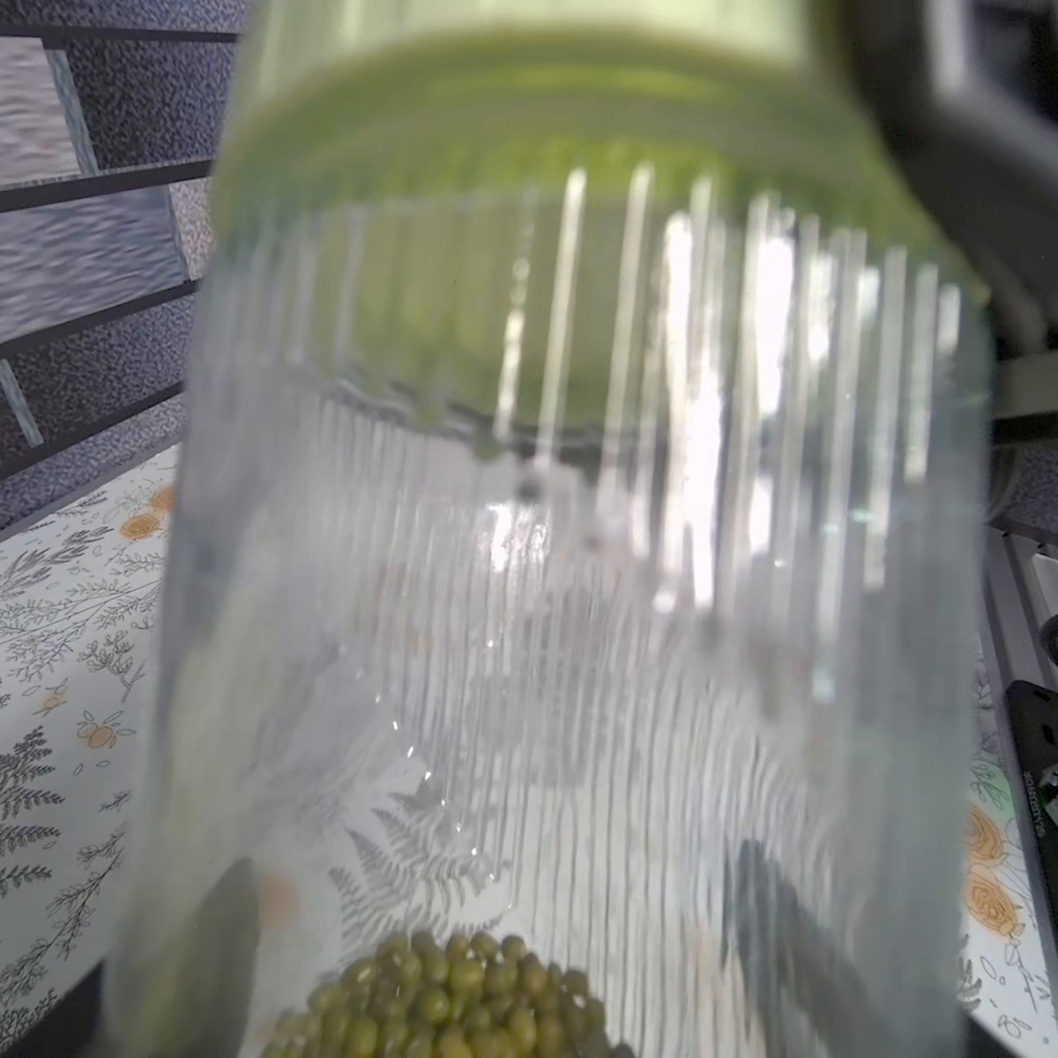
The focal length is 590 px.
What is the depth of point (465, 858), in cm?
5.6
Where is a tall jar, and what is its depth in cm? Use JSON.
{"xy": [576, 560], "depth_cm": 5.6}
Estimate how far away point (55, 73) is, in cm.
43.8
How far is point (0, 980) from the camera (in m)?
0.26
